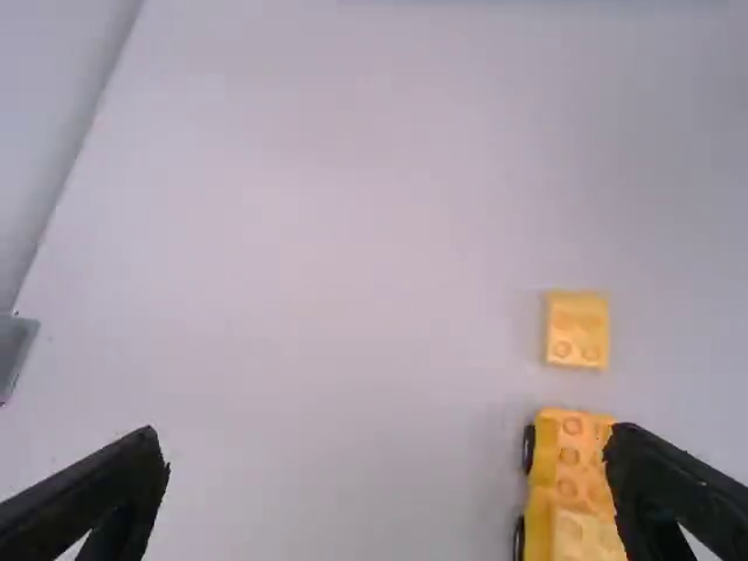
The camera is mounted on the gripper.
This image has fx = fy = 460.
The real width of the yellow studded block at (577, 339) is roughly 0.03 m.
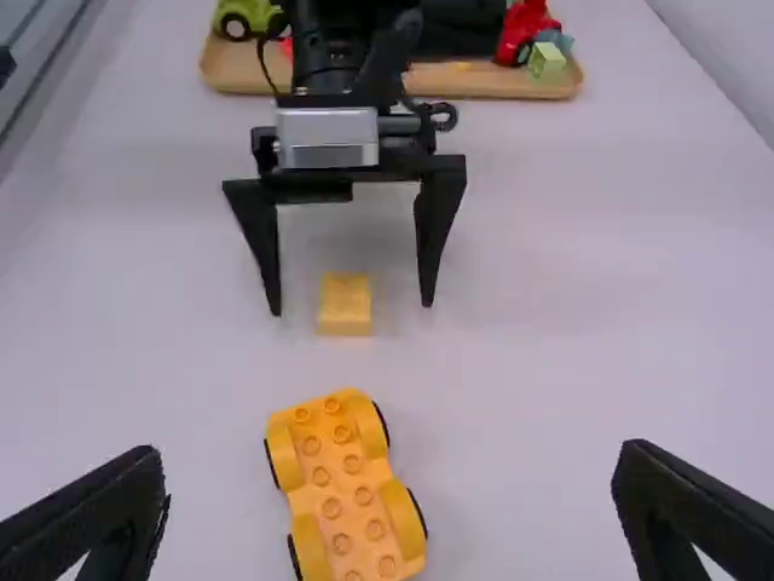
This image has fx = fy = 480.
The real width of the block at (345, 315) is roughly 0.03 m.
